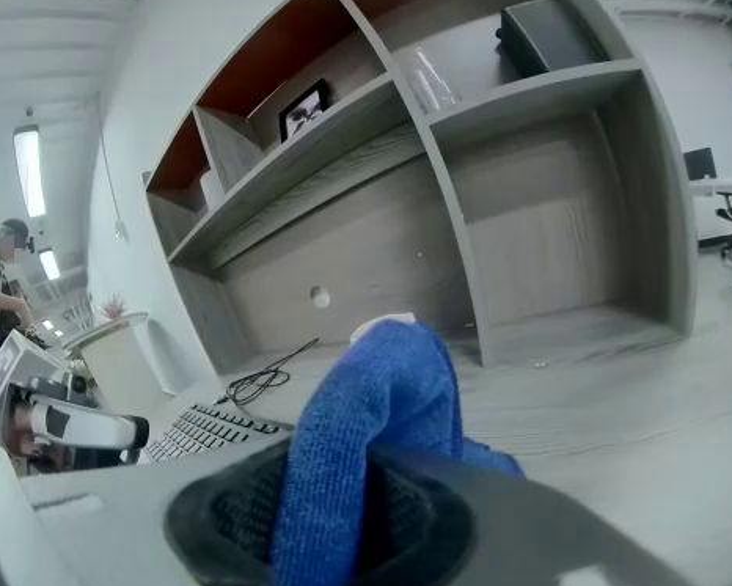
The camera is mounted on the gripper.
How far back from the lens is the cloth at [333, 457] (millimeters)? Just the number.
65

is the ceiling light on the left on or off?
it's on

How far away does pixel [440, 443] sit from the point where this was shot (millimeters)? Just the number.
99

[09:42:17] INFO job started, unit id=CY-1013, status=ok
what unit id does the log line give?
CY-1013

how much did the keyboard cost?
i can't tell the keyboard's price from a photo.

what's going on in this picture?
a gripper is holding a blue cloth over a desk with grey wooden shelves, with a keyboard and a coiled black cable off to the left.

